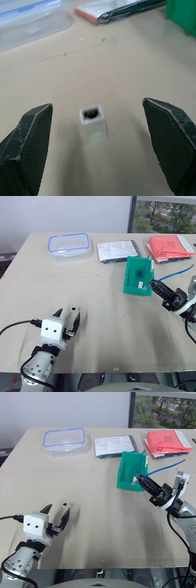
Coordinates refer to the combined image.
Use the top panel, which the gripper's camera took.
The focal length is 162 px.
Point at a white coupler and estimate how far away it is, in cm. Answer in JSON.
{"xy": [92, 123], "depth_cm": 12.1}
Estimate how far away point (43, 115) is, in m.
0.082
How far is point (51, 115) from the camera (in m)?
0.105
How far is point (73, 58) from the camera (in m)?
0.250
